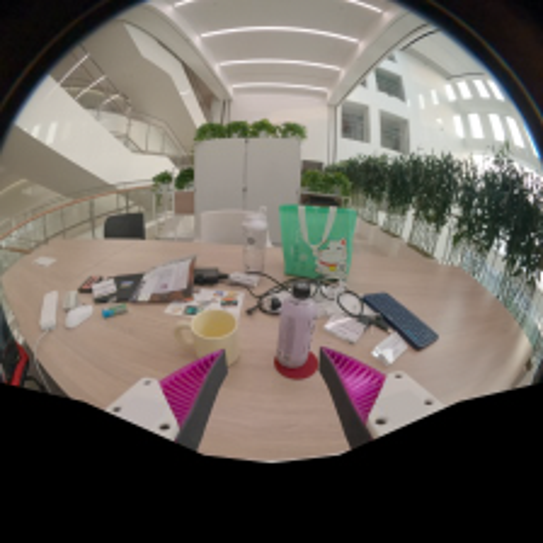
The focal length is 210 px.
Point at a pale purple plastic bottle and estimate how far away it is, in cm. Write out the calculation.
Position in the image: (299, 311)
Opposite edges: (279, 322), (313, 327)
Size in the image = √((313 − 279)² + (327 − 322)²) = 34 px
Actual size ≈ 5.9 cm
Depth = focal length × actual size ÷ size in the image = 210 × 5.9 ÷ 34 = 36.4 cm
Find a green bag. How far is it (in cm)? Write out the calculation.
Position in the image: (318, 241)
Opposite edges: (314, 277), (318, 207)
Size in the image = √((318 − 314)² + (277 − 207)²) = 70 px
Actual size ≈ 24.8 cm
Depth = focal length × actual size ÷ size in the image = 210 × 24.8 ÷ 70 = 74.4 cm
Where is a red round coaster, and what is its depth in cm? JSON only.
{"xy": [309, 367], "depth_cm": 39.6}
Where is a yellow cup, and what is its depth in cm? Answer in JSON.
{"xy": [212, 330], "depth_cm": 43.3}
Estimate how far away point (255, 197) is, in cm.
292.4
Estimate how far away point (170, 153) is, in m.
5.09
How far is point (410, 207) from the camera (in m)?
2.86
